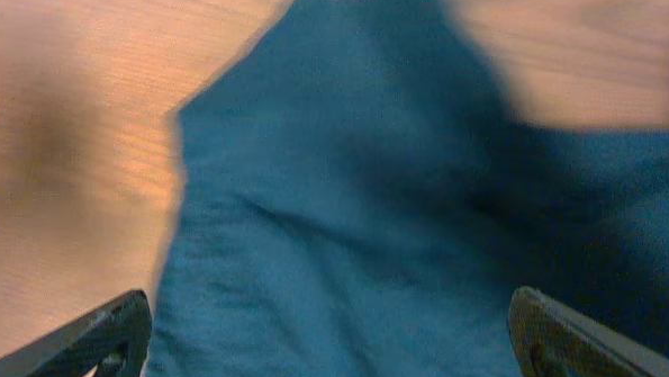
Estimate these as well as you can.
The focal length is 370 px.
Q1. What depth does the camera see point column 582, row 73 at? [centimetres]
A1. 33.5

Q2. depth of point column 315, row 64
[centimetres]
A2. 34.6

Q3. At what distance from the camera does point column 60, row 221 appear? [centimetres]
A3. 30.7

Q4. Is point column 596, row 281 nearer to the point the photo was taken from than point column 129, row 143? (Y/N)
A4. Y

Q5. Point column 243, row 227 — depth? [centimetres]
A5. 30.0

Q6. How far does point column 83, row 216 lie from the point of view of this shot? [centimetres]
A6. 30.7

